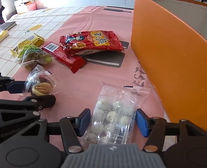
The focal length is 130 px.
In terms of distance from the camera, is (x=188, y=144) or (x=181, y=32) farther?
(x=181, y=32)

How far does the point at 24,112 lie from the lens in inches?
4.02

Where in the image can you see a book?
(3, 29)

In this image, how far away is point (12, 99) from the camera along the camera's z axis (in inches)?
7.60

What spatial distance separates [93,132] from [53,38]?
0.274m

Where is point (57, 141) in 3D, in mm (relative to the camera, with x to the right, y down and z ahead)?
(-60, 73, 148)

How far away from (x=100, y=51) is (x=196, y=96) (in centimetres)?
18.7

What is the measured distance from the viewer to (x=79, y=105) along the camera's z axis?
182mm

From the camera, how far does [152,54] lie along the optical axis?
17.3 cm

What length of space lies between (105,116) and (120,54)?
0.474ft

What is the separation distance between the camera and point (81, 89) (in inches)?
7.85

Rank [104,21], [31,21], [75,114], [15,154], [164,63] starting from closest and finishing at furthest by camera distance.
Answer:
[15,154] → [164,63] → [75,114] → [104,21] → [31,21]

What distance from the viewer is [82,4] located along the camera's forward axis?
5.056 ft

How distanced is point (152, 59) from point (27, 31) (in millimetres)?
405

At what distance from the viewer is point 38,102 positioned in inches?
5.44

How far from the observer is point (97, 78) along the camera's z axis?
0.212 m

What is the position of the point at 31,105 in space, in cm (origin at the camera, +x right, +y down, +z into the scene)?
(-7.7, 2.3, 12.0)

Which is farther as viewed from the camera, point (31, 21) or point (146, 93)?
point (31, 21)
